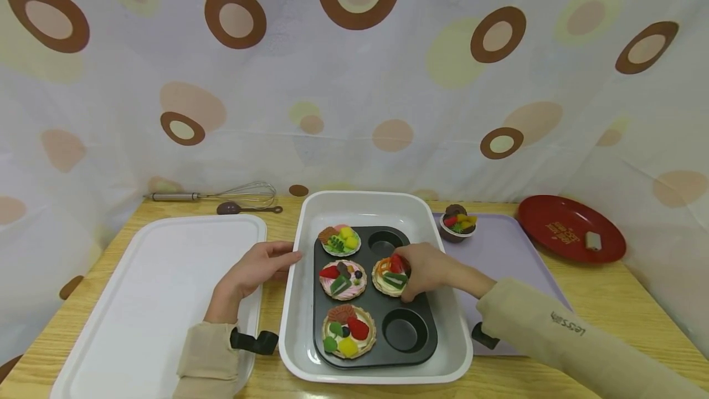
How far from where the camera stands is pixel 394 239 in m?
0.522

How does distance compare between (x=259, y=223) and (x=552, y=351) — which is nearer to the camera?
(x=552, y=351)

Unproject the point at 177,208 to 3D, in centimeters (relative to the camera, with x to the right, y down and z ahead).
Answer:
(-37.1, 1.9, 59.7)

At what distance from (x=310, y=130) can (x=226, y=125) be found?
0.481 feet

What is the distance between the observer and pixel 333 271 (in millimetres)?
427

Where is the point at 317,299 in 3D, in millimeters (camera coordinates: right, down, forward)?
(-48, 171, 427)

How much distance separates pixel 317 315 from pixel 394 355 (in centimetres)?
12.3

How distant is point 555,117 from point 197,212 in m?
0.725

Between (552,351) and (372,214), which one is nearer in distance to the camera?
(552,351)

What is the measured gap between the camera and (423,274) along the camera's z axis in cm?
36.6

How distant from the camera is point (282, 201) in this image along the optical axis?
2.052ft

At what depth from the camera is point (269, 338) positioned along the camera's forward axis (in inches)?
14.21

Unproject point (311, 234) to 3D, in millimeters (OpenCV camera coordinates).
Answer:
(-73, 74, 547)

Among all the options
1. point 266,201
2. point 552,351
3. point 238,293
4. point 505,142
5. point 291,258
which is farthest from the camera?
point 266,201

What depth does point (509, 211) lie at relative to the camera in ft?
2.039

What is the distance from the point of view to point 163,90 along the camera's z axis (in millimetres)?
426

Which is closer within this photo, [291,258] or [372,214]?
[291,258]

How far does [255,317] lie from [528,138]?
585mm

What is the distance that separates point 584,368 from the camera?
25.7 centimetres

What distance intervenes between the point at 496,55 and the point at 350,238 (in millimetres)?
384

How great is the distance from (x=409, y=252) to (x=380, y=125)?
25.2 cm

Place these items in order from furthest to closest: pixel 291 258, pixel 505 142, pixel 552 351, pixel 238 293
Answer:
pixel 505 142, pixel 291 258, pixel 238 293, pixel 552 351

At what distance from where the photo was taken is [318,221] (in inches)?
22.14
